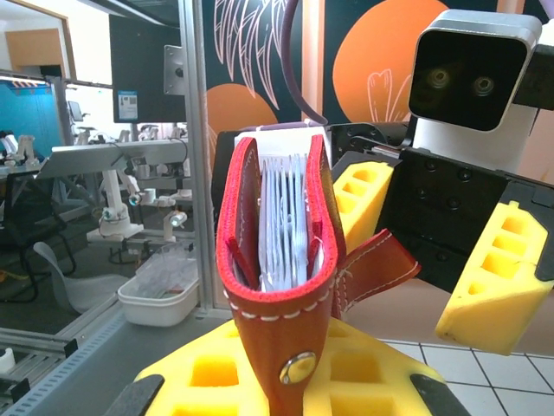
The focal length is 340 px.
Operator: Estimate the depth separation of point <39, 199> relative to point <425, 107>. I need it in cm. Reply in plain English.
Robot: About 270.6 cm further away.
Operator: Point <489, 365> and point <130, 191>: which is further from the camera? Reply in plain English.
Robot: Point <130, 191> lies farther out.
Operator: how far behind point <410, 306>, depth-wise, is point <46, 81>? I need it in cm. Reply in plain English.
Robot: by 285.1 cm
